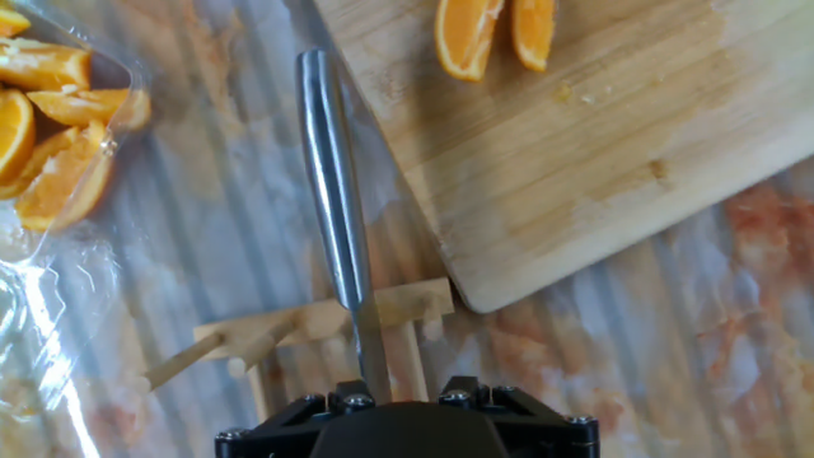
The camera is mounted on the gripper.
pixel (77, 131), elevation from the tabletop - 2 centimetres
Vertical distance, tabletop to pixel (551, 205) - 2 centimetres
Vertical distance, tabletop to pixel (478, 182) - 2 centimetres
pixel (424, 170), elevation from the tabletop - 2 centimetres
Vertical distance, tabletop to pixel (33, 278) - 0 centimetres
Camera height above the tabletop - 36 centimetres
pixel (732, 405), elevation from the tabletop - 0 centimetres
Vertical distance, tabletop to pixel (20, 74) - 3 centimetres
